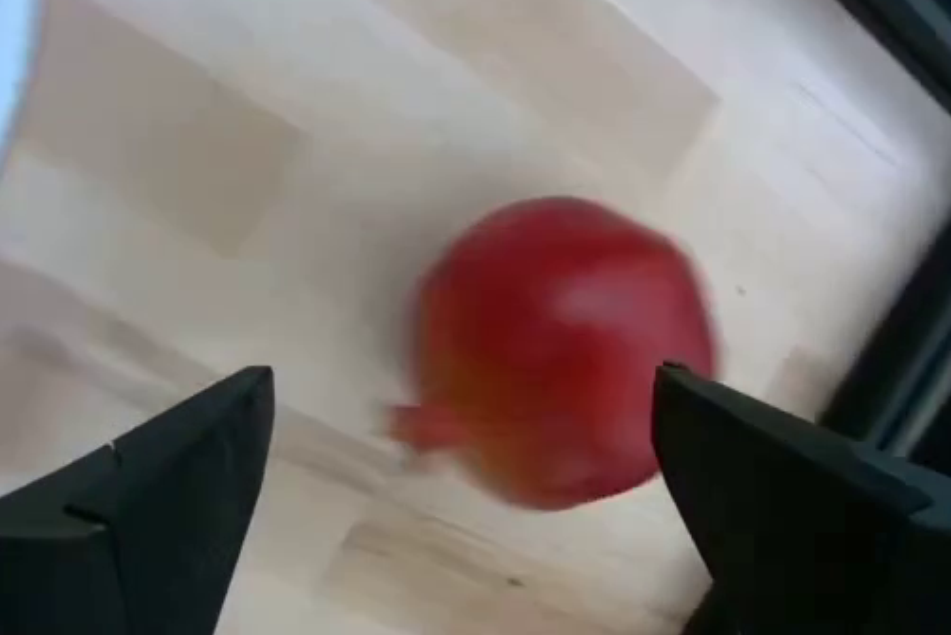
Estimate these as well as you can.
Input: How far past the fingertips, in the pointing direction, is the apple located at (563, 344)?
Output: 4.9 cm.
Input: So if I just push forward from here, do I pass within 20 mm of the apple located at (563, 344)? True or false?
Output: false
